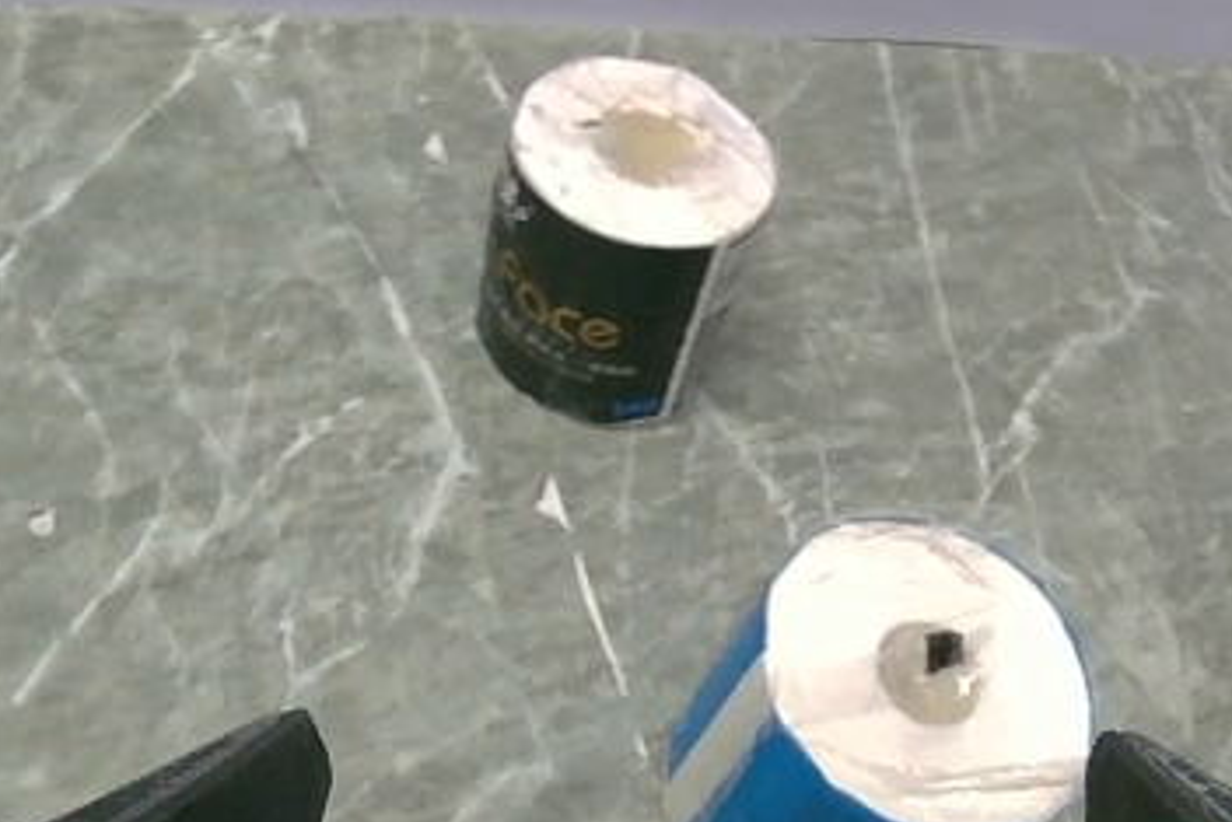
<question>Check whether the width of the black roll at pixel x=624, y=236 is under 0.04 m.
(A) No (B) Yes</question>
<answer>A</answer>
<question>I want to know how far the black roll at pixel x=624, y=236 is from the camera.
(A) 0.249 m (B) 0.473 m</question>
<answer>B</answer>
<question>depth of the blue roll at pixel x=880, y=743
(A) 0.557 m (B) 0.189 m (C) 0.389 m (D) 0.271 m</question>
<answer>C</answer>
<question>Longest side of the black roll at pixel x=624, y=236 — how long?
(A) 0.284 m (B) 0.138 m (C) 1.204 m (D) 0.585 m</question>
<answer>B</answer>
